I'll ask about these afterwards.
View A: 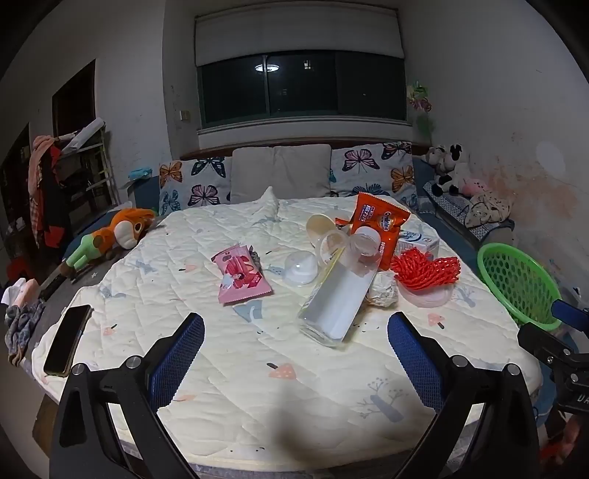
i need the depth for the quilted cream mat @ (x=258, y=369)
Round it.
Maybe 23 cm.
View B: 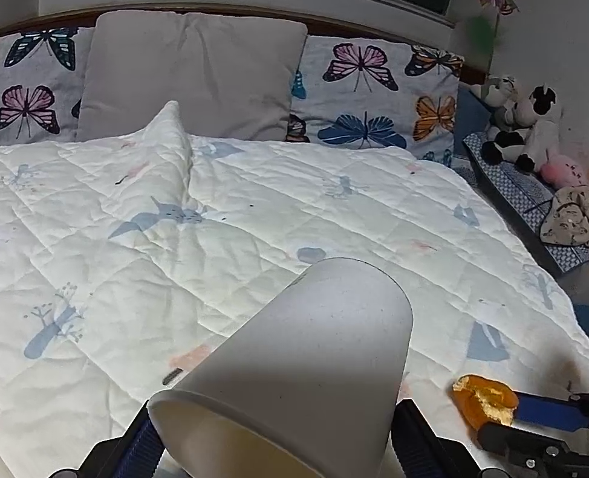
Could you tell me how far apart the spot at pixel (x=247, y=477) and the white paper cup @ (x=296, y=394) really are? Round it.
About 5 cm.
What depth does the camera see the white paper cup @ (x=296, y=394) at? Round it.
8 cm from the camera.
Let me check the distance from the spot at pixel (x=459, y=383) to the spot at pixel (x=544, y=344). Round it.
They're about 13 cm apart.
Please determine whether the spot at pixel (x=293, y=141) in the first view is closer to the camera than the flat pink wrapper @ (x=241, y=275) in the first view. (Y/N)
N.
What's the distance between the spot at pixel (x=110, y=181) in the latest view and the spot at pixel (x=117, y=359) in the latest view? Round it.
Close to 20 cm.
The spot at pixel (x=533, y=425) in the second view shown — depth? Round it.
18 cm from the camera.
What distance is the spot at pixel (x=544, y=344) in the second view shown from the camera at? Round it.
Close to 26 cm.
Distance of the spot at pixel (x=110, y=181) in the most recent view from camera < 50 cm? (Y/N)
Y.
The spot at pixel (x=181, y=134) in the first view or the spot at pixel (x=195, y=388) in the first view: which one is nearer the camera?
I'd say the spot at pixel (x=195, y=388) in the first view.
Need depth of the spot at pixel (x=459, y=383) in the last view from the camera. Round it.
I'd estimate 20 cm.
